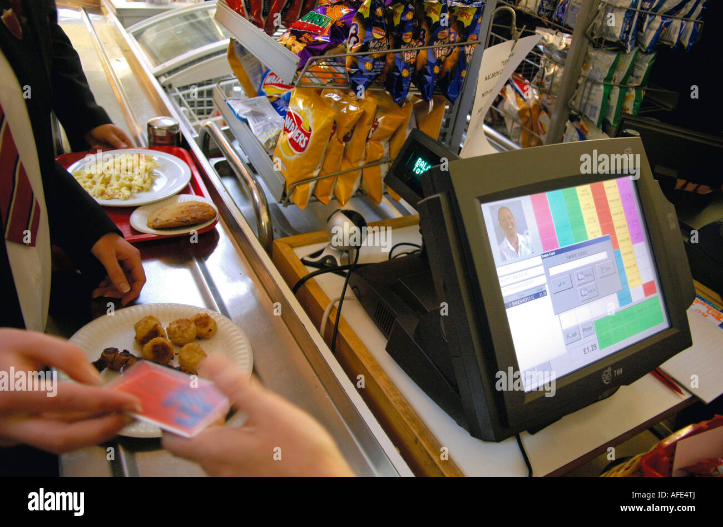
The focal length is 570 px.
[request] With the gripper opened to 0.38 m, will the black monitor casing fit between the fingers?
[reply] yes
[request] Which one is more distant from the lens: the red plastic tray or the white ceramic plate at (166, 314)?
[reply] red plastic tray
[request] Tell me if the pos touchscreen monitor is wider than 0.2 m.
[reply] yes
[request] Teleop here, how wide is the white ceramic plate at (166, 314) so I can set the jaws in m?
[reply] 0.233
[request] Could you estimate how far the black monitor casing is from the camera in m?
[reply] 0.586
